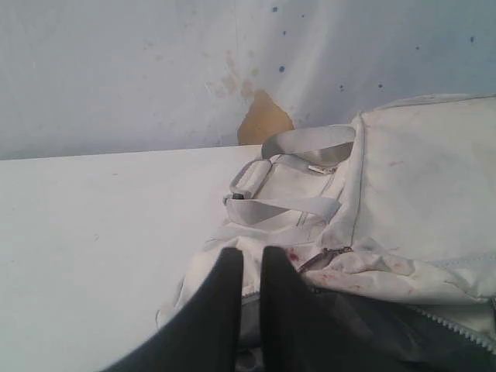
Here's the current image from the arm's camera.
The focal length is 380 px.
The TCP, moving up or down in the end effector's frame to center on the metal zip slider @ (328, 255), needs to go 10 cm down.
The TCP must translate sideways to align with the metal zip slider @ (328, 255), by 6 cm right.
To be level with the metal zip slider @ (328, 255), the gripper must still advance 16 cm.
